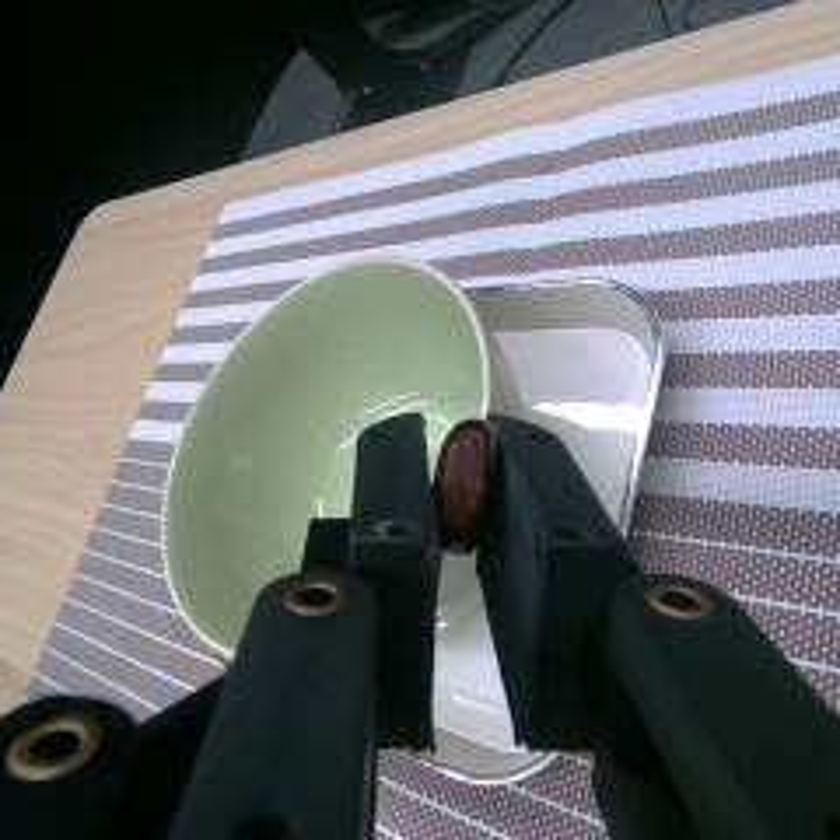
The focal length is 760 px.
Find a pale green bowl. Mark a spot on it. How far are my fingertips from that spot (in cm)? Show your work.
Where the fingertips would meet: pixel (437, 464), depth ~ 11.2 cm
Pale green bowl: pixel (365, 351), depth ~ 25.9 cm
Forward = object depth - fingertip depth = 25.9 - 11.2 = 14.7 cm
Right of the fingertips ~ -1.3 cm
Down from the fingertips ~ -3.0 cm
Straight-line distance = sqrt(forward**2 + right**2 + down**2) = sqrt(14.7**2 + (-1.3)**2 + (-3.0)**2) = 15.1 cm
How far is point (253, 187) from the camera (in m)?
0.446
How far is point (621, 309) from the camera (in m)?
0.238
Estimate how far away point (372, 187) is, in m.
0.369
